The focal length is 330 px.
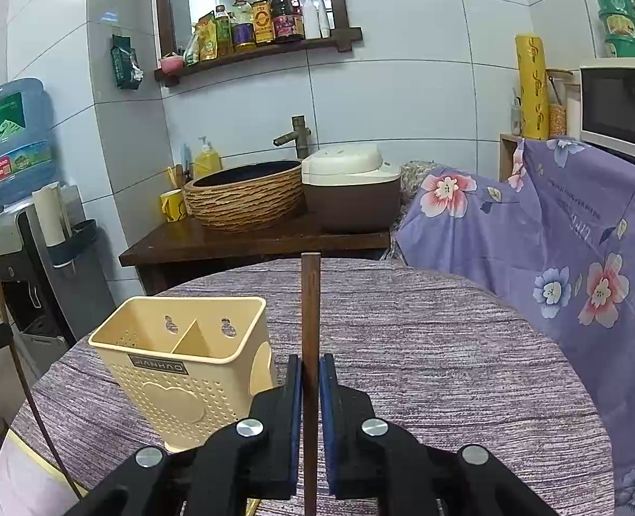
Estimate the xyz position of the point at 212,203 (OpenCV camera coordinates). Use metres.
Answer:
(-0.275, -0.146, 0.819)

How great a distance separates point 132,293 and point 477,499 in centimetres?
118.4

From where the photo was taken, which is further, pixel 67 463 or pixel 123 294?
pixel 123 294

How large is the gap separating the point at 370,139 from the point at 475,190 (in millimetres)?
533

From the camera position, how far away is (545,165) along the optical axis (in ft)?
2.470

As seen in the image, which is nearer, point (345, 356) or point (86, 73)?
point (345, 356)

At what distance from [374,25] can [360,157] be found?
2.151ft

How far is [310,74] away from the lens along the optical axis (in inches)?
40.82

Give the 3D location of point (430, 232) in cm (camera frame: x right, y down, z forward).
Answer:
(26.1, -6.1, 72.5)

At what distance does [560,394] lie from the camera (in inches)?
10.43

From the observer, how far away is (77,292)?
844mm

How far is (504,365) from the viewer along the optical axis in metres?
0.328

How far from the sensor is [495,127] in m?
1.034

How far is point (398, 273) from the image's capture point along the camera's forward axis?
556mm

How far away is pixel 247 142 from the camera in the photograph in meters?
1.166

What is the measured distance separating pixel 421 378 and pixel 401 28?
1.138m

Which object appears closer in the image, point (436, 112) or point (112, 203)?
point (112, 203)
